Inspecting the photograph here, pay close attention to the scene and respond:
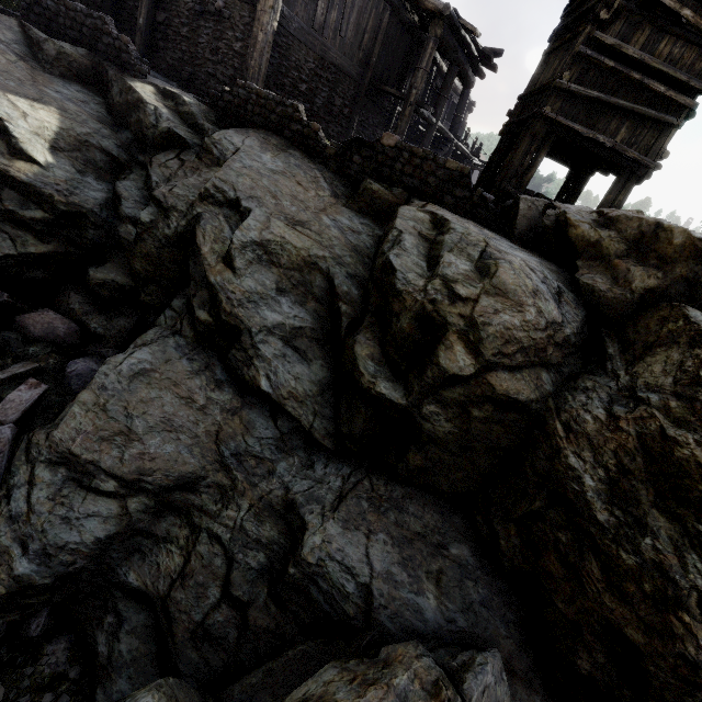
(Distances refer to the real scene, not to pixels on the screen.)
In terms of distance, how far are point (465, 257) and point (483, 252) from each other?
24 cm

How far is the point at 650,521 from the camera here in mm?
3215

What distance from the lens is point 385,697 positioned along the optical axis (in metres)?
2.68

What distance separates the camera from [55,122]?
670 cm

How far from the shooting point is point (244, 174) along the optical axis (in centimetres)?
653

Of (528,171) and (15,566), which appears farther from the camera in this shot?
(528,171)

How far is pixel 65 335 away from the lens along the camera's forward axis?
21.3 ft

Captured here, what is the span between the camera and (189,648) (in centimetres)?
387

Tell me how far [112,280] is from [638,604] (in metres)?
8.91

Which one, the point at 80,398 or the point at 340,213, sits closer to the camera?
the point at 80,398

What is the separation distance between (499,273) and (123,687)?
618cm

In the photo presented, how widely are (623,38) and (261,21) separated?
30.7 ft

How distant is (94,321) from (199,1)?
10061mm

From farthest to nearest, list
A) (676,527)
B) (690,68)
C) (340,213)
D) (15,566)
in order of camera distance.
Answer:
(690,68)
(340,213)
(15,566)
(676,527)

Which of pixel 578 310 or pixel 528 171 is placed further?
pixel 528 171

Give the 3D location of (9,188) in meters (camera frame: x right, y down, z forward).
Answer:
(-6.02, -2.87, 6.19)

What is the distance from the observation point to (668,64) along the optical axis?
9.23m

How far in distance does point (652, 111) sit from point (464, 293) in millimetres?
10625

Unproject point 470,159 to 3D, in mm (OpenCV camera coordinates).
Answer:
(6479, -10421, 19109)

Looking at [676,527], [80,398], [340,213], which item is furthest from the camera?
[340,213]

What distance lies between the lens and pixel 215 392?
5277 mm

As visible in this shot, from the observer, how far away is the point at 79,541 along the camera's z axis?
4.15 m

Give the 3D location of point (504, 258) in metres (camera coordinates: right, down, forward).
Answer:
(1.87, -1.13, 4.30)
